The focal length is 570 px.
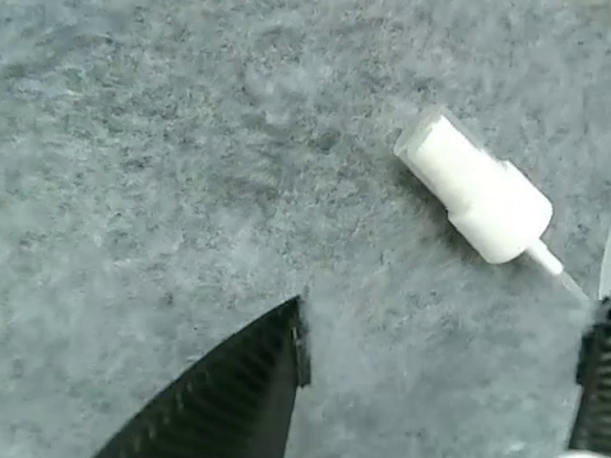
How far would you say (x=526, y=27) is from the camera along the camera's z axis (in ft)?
0.52

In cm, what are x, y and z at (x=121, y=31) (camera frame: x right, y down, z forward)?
(-4.8, -5.2, 15.4)

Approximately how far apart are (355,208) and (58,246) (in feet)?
0.28

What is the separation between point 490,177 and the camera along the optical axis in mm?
150

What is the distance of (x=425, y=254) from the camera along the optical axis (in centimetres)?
17.2

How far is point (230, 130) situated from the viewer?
16.1 centimetres

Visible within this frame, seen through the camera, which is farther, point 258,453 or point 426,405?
point 426,405

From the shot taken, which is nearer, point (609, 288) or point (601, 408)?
point (601, 408)

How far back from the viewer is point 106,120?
0.16 metres

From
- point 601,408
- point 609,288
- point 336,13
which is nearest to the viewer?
point 601,408

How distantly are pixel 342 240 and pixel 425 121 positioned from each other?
42 mm

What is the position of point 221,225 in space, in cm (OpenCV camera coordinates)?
(-2.4, -0.1, 16.7)

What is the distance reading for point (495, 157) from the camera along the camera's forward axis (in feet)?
0.55

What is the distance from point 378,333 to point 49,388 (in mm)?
99

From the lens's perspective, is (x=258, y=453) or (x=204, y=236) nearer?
(x=258, y=453)

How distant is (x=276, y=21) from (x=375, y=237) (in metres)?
0.07

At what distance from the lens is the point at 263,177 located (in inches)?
6.47

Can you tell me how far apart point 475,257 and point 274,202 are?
0.207ft

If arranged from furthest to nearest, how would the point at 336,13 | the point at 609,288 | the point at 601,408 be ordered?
the point at 609,288 → the point at 336,13 → the point at 601,408

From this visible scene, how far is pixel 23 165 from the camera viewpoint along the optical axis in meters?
0.16

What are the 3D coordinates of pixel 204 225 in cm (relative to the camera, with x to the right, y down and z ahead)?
(-2.9, -0.1, 16.7)

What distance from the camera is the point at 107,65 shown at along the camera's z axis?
15.6 cm
